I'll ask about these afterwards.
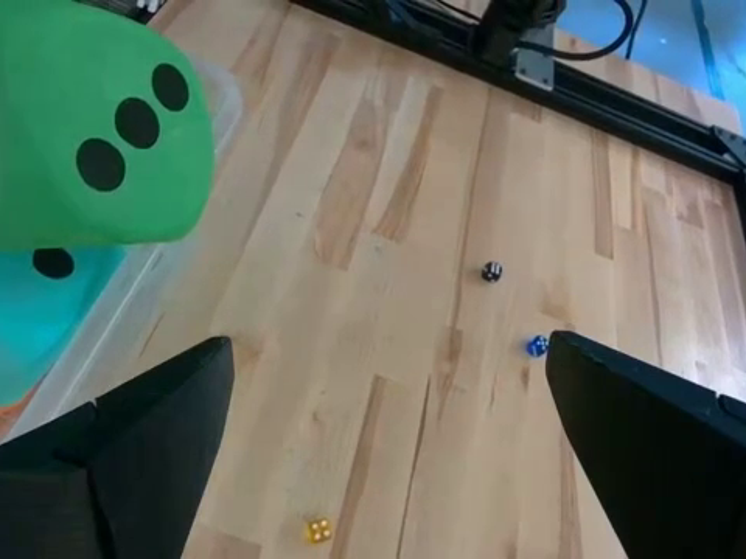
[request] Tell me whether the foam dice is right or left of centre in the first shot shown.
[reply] left
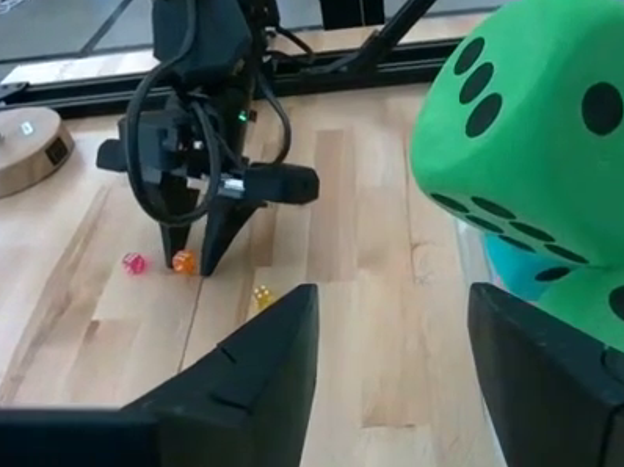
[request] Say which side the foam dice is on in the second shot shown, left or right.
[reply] right
